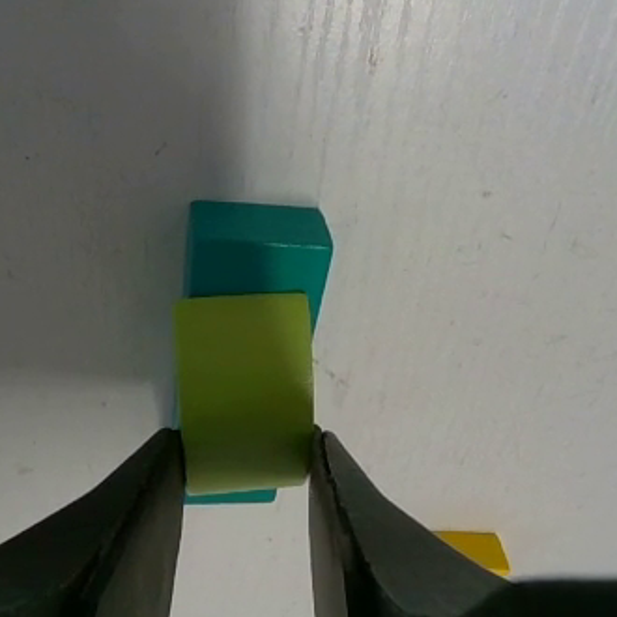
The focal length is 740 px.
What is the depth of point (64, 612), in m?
0.07
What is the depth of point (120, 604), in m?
0.09
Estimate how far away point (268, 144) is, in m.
0.13
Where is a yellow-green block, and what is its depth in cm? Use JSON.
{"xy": [240, 380], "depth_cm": 13.2}
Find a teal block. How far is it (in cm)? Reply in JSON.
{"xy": [262, 249], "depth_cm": 12.8}
